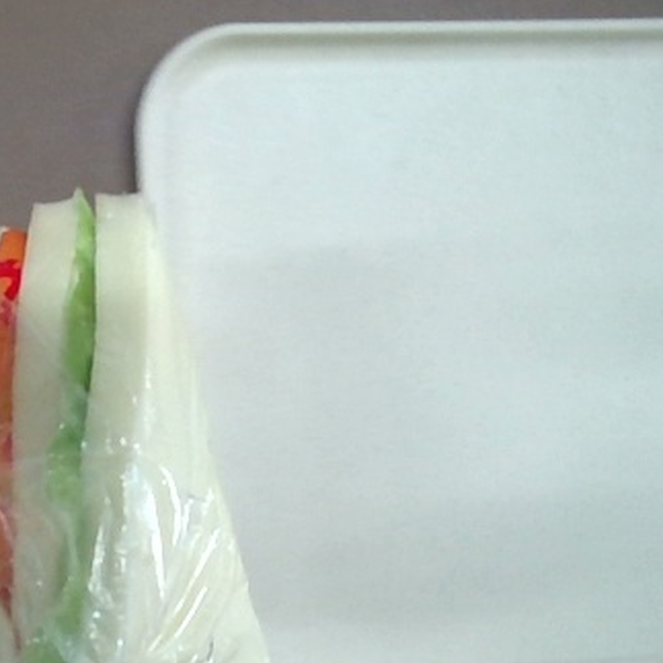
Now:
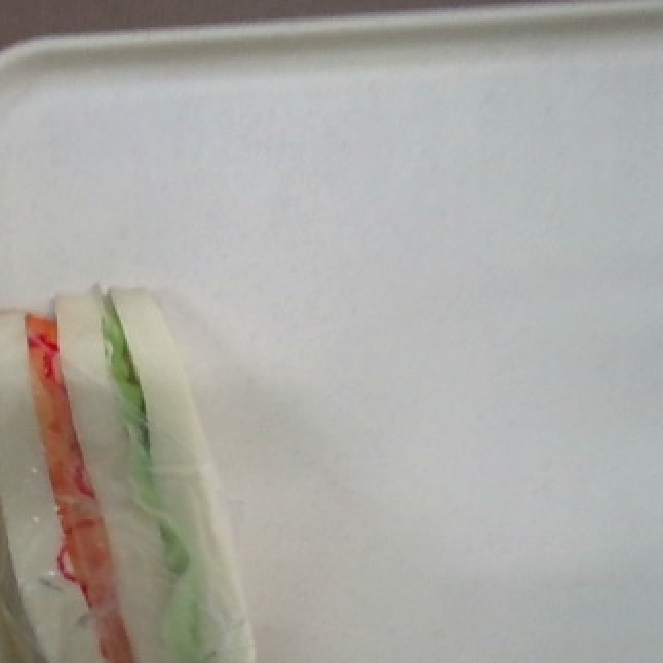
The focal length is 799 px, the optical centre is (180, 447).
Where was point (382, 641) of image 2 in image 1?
[446, 506]
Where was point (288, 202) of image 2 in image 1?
[404, 162]
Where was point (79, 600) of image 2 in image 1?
moved
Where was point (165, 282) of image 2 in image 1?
[305, 222]
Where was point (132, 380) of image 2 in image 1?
moved
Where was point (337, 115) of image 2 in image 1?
[446, 96]
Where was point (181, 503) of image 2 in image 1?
moved
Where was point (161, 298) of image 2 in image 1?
[301, 234]
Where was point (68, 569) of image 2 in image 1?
moved
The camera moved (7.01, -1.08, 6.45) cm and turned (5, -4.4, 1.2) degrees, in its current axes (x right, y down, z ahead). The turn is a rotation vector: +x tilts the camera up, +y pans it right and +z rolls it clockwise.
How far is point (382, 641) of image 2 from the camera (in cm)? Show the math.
Same point in image 1: (446, 506)
Lens distortion: small
With the camera's turn undone = (446, 506) rotated by (-5, 4.4, -1.2) degrees = (521, 573)
Disparity in x = 521 - 382 = 139 px
Pixels from centre = 521 - 180 = 341 px
Depth = (focal length × move right - pixels from centre × move ahead) / disparity = (799 × 7.01 - 341 × 6.45) / 139 = (5600.99 - 2199.45) / 139 = 3401.54 / 139 = 24.5 cm
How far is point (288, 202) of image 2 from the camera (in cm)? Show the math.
Same point in image 1: (404, 162)
Lens distortion: small
With the camera's turn undone = (404, 162) rotated by (-5, 4.4, -1.2) degrees = (459, 227)
Disparity in x = 459 - 288 = 171 px
Pixels from centre = 459 - 180 = 279 px
Depth = (focal length × move right - pixels from centre × move ahead) / disparity = (799 × 7.01 - 279 × 6.45) / 171 = (5600.99 - 1799.55) / 171 = 3801.44 / 171 = 22.2 cm
